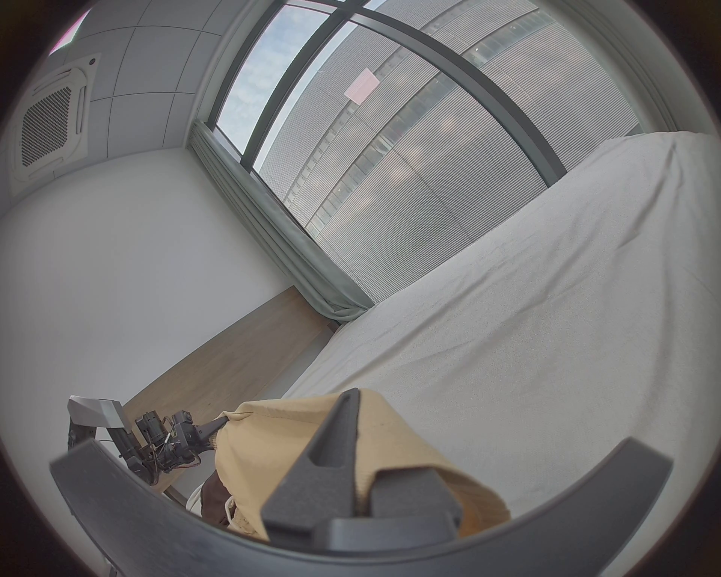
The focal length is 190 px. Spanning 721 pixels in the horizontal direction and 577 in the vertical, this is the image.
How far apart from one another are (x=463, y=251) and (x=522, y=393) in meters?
0.808

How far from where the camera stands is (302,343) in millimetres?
1197

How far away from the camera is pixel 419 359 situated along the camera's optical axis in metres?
0.407

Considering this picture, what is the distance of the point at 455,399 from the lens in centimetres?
24.5

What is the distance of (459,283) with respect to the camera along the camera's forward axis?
1.902ft

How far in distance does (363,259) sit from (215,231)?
3.756 feet

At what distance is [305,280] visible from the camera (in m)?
1.314

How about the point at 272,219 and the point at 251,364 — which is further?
the point at 272,219

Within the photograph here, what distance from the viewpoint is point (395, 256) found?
47.21 inches

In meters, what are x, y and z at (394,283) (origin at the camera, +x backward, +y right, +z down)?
(-1.277, 0.227, -0.034)

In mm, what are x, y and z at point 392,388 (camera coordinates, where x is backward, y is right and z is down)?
(-385, 68, 211)

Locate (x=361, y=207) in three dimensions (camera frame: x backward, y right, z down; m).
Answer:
(-1.153, 0.008, -0.506)

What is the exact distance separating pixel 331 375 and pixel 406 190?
3.300 ft

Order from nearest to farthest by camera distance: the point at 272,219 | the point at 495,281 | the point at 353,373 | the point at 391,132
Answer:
1. the point at 495,281
2. the point at 353,373
3. the point at 391,132
4. the point at 272,219

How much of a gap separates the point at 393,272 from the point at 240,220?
50.97 inches

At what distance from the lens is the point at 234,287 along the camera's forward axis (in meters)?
1.135

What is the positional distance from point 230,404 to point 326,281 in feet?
3.001

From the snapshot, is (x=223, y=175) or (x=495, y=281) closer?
(x=495, y=281)

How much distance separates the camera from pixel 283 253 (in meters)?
1.304

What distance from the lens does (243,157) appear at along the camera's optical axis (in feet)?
4.350

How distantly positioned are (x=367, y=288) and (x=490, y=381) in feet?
3.837

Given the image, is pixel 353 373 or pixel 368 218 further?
pixel 368 218

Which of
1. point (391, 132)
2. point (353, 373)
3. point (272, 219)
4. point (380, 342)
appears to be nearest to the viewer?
point (353, 373)
